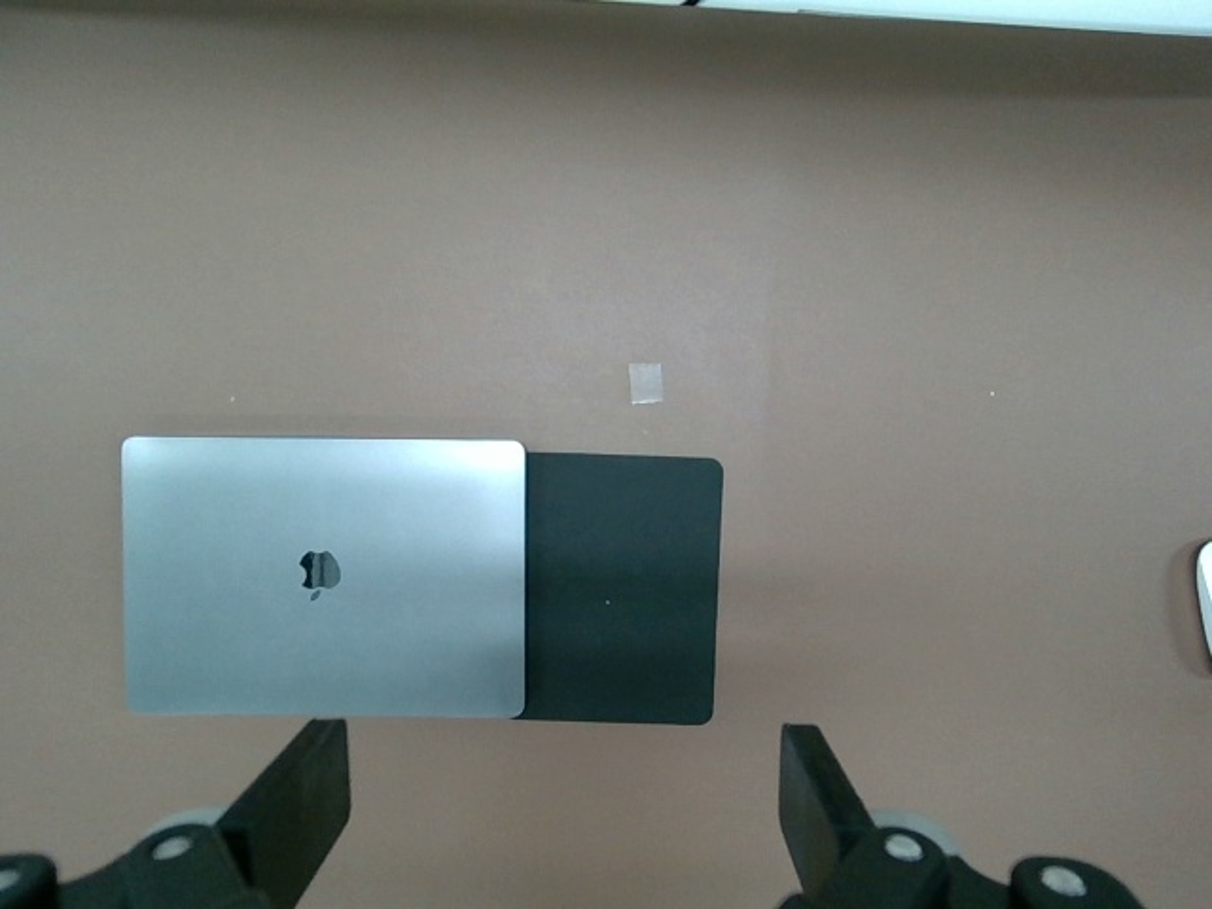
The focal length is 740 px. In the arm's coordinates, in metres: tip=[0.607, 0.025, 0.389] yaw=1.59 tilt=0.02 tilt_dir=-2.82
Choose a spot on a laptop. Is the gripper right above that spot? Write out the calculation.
Laptop: pixel (309, 576)
Where the gripper would land: (603, 510)
Error right in the picture ≈ -0.220 m
Error up in the picture ≈ -0.043 m
Picture right, in the arm's axes = (cos(yaw), sin(yaw)) = (cos(1.59), sin(1.59)) = (-0.019, 1.000)
Picture up, in the arm's axes = (-sin(yaw), cos(yaw)) = (-1.000, -0.019)
Move = error right · picture right + error up · picture up = -0.220 · (-0.019, 1.000) + (-0.043) · (-1.000, -0.019) = (0.047, -0.219) m
Goal = tip + move = (0.607, 0.025) + (0.047, -0.219) = (0.654, -0.194) m
Distance to move = √(0.047² + (-0.219)²) = 0.224 m
Lined up (within 0.02 m)? 0.224 ≥ 0.02, so no
